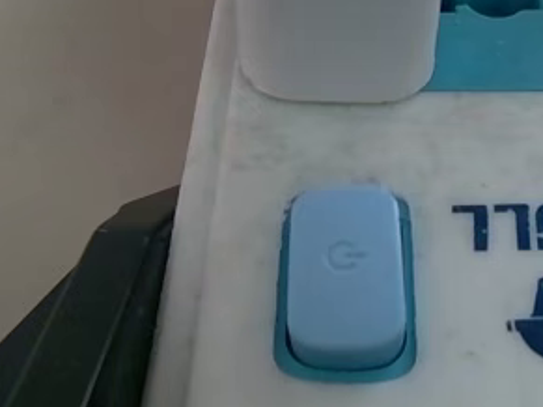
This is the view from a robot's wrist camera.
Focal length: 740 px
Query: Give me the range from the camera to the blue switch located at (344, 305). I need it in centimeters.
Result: 6.9 centimeters
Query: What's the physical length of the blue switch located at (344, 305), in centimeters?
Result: 2.0 centimeters
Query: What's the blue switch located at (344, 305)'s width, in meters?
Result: 0.012 meters
